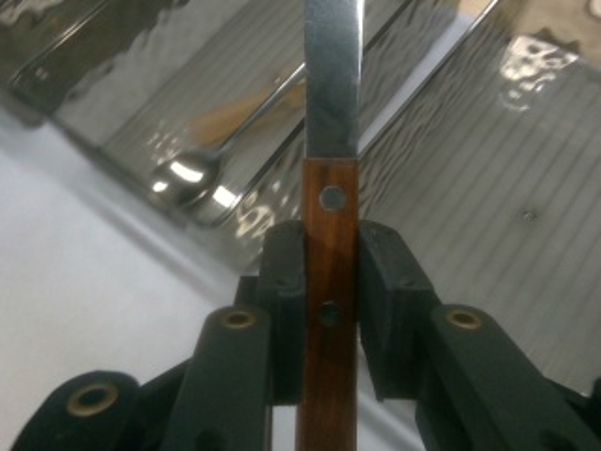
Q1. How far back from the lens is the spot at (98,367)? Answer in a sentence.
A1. From the lens, the spot at (98,367) is about 22.5 centimetres away.

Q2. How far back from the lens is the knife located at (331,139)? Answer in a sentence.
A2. From the lens, the knife located at (331,139) is about 8.3 centimetres away.

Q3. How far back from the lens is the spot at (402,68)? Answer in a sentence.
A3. From the lens, the spot at (402,68) is about 26.4 centimetres away.

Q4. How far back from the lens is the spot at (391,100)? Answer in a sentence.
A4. From the lens, the spot at (391,100) is about 27.7 centimetres away.

